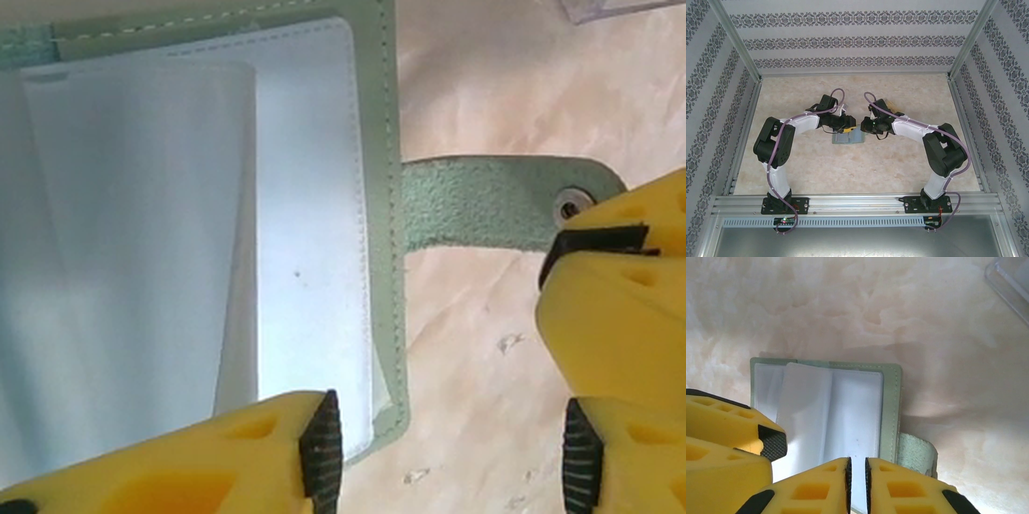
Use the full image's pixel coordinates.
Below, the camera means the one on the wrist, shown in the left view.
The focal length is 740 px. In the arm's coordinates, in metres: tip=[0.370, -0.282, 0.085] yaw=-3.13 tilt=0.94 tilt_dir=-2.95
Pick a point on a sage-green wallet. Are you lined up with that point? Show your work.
Sage-green wallet: pixel (144, 232)
Spot straight below the gripper: (183, 297)
Offset right in the picture ≈ -0.005 m
Offset up in the picture ≈ 0.013 m
Picture right, in the arm's axes = (cos(yaw), sin(yaw)) = (cos(-3.13), sin(-3.13)) = (-1.000, -0.012)
Picture up, in the arm's axes = (-sin(yaw), cos(yaw)) = (0.012, -1.000)
Move = offset right × picture right + offset up × picture up = -0.005 × (-1.000, -0.012) + 0.013 × (0.012, -1.000) = (0.005, -0.013) m
Target = tip + move = (0.370, -0.282) + (0.005, -0.013) = (0.375, -0.295) m
Length of the move = √(0.005² + (-0.013)²) = 0.014 m
Lined up (within 0.02 m)? 0.014 < 0.02, so yes
